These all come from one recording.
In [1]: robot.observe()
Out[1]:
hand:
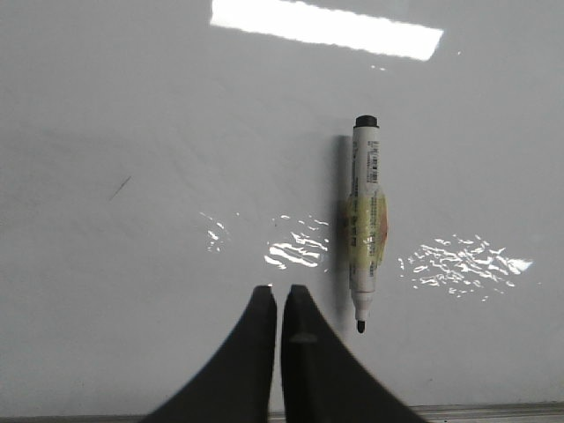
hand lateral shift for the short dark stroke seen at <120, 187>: 9.0 centimetres to the left.
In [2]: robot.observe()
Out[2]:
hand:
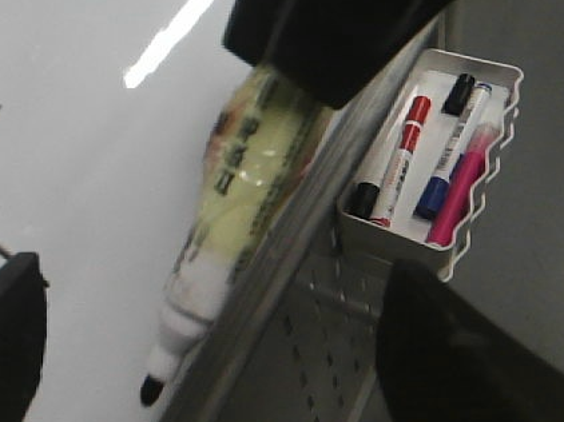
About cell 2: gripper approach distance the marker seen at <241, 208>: 4.1 centimetres.
